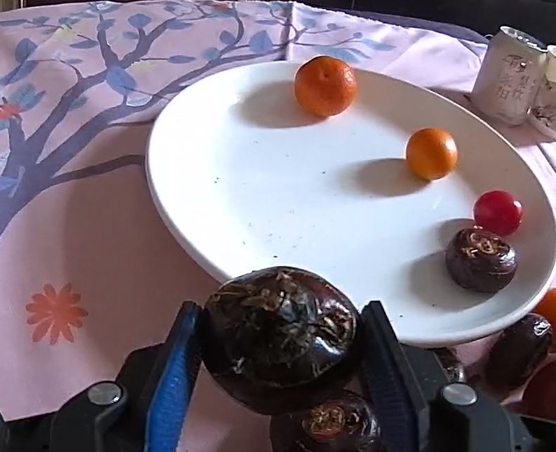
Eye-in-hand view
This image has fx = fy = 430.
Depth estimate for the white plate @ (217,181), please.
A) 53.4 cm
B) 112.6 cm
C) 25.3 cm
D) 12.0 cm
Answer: C) 25.3 cm
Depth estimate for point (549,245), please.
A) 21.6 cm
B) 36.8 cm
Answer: A) 21.6 cm
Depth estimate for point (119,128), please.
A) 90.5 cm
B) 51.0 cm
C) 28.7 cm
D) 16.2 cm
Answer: C) 28.7 cm
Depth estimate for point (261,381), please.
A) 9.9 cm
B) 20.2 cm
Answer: A) 9.9 cm
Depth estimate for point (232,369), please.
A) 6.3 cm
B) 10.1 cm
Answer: B) 10.1 cm
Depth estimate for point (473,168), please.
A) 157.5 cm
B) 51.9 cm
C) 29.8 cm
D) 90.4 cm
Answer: C) 29.8 cm
